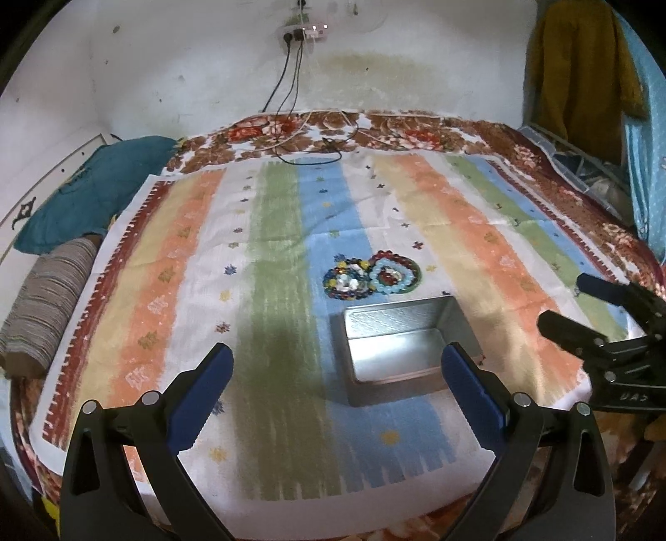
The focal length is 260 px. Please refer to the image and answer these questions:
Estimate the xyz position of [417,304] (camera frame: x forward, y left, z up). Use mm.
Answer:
(289, -94, -36)

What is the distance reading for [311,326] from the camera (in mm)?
333

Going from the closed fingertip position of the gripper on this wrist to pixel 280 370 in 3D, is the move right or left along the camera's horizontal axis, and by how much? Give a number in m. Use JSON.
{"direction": "left", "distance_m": 0.067}

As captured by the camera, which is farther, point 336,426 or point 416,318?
point 416,318

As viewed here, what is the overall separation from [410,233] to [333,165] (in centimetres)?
35.0

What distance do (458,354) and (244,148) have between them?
0.914 m

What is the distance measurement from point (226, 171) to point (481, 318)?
0.748m

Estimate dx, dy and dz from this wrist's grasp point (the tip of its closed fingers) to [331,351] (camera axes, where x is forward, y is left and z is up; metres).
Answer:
(0.178, 0.007, -0.061)

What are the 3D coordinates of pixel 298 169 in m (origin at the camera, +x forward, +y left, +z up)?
(0.671, 0.110, 0.296)

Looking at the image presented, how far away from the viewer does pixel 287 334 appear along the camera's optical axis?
1.058 feet

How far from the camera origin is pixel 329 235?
47.0 centimetres

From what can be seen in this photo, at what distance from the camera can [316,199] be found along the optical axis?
0.558 metres

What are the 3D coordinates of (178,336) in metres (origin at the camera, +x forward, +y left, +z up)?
(0.309, 0.229, -0.088)

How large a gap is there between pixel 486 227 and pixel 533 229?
0.172 m

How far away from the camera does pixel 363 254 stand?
0.437 meters

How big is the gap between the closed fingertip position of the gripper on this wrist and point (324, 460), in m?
0.173

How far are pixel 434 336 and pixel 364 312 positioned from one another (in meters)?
0.115

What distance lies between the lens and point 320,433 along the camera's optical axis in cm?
23.3

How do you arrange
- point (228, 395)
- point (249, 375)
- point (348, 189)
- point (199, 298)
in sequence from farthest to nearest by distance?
point (348, 189), point (199, 298), point (249, 375), point (228, 395)

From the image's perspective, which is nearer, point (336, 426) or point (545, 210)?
point (336, 426)

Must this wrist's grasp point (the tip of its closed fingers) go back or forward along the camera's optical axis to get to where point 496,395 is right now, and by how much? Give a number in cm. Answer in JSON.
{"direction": "back", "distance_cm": 6.4}

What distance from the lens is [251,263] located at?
16.41 inches

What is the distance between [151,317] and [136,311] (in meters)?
0.046

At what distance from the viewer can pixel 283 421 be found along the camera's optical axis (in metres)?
0.240

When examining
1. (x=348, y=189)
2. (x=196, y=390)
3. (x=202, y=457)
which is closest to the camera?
(x=196, y=390)

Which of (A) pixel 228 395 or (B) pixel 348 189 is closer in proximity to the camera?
(A) pixel 228 395

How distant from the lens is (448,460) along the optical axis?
0.640 feet
